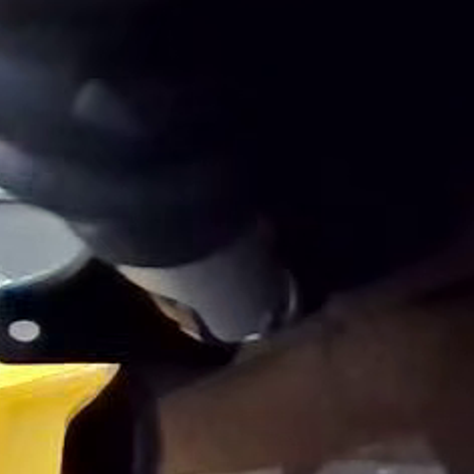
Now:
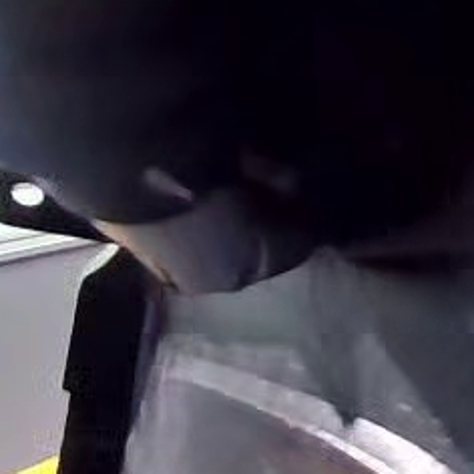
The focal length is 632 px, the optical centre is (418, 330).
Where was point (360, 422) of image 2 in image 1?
moved
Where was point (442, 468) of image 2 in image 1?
moved
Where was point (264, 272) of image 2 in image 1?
on the gripper
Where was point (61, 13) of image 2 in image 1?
on the gripper
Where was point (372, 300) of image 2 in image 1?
moved
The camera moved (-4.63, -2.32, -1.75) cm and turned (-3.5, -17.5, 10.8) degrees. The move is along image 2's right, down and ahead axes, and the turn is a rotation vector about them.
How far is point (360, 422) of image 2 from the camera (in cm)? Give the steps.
Match in image 1: it moved, so can't triangulate
Depth by eye ~ 9.6 cm
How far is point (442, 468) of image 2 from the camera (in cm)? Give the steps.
Match in image 1: it moved, so can't triangulate
Depth by eye ~ 8.6 cm
